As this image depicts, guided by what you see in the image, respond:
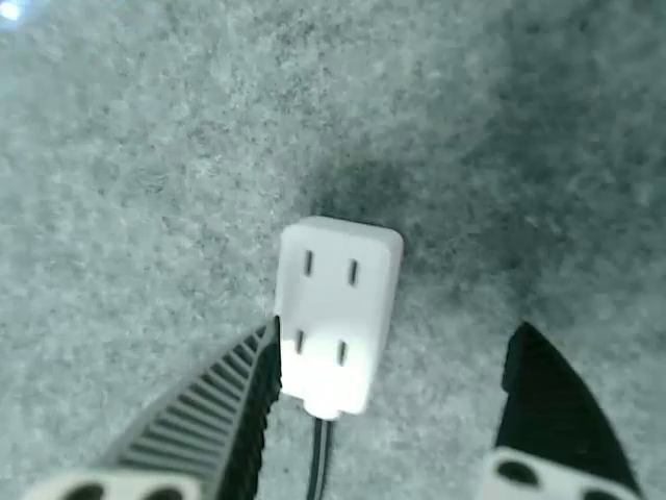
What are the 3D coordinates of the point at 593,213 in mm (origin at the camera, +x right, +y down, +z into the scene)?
(72, -11, 128)

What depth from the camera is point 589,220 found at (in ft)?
0.42

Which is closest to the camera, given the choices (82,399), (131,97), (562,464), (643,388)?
(562,464)

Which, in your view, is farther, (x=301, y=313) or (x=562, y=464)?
(x=301, y=313)

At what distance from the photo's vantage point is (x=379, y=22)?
0.448 ft

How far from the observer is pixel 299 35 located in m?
0.14

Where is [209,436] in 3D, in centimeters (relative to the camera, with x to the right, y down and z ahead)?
(-2.2, 3.3, 8.5)

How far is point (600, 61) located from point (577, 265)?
0.177 ft

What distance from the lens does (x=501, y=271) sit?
13.9cm

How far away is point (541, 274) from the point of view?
136 millimetres

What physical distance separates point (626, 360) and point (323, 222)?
0.312 ft

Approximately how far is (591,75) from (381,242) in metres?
0.07

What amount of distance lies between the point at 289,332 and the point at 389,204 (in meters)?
0.05

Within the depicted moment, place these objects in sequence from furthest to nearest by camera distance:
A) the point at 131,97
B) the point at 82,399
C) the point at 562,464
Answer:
1. the point at 82,399
2. the point at 131,97
3. the point at 562,464

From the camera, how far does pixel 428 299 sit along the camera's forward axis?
0.485 feet

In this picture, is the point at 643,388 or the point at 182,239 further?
the point at 182,239

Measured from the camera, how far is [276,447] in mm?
179

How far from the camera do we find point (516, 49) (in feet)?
0.42

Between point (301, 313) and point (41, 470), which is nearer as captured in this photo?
point (301, 313)

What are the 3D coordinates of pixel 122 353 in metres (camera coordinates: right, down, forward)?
(-0.085, 0.041, 0.192)

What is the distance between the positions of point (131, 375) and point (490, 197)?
0.507 feet

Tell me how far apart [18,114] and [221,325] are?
4.64 inches

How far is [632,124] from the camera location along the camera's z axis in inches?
4.80
